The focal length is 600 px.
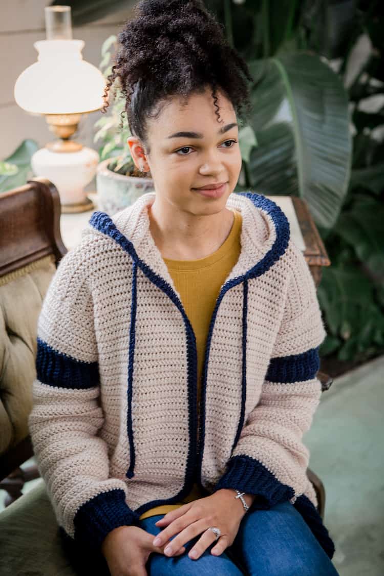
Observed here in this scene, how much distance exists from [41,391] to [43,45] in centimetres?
89

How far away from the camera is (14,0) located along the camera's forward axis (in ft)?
5.68

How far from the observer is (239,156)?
969 millimetres

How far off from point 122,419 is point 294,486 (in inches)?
12.6

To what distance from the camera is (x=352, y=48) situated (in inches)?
102

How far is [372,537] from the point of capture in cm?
179

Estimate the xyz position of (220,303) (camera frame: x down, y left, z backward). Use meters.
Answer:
(0.03, -0.05, -1.01)

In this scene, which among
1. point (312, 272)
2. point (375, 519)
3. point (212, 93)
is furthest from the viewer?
point (375, 519)

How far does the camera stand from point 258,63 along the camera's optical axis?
1.95 metres

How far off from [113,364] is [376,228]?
180 cm

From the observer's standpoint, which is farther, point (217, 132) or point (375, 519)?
point (375, 519)

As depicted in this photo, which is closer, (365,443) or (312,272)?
(312,272)

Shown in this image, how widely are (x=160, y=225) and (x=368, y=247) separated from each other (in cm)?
167

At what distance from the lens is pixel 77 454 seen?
3.26 feet

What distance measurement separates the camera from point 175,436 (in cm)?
104

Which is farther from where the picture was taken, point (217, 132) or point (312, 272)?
point (312, 272)

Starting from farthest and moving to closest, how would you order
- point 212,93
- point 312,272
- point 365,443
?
1. point 365,443
2. point 312,272
3. point 212,93

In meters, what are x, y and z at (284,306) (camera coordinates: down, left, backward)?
(0.03, -0.16, -1.06)

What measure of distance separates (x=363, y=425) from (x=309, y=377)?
4.33 feet

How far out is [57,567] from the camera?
38.4 inches

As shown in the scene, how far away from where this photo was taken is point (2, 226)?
114 centimetres

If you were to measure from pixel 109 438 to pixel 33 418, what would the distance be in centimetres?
14

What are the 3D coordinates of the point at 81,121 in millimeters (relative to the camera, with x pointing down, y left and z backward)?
(-551, 365, -1998)
